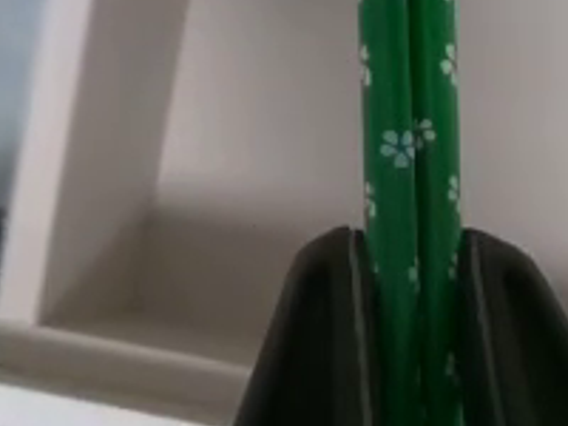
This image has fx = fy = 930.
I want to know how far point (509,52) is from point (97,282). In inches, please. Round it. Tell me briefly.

10 in or so.

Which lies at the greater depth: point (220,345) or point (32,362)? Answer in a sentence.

It's point (220,345).

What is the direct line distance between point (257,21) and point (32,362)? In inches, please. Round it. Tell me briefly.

Somewhere around 9 in.

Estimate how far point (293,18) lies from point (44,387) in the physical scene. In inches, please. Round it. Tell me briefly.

Close to 10 in.

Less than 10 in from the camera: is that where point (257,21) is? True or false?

False

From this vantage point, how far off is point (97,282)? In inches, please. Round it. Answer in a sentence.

Point (97,282) sits about 18 in away.

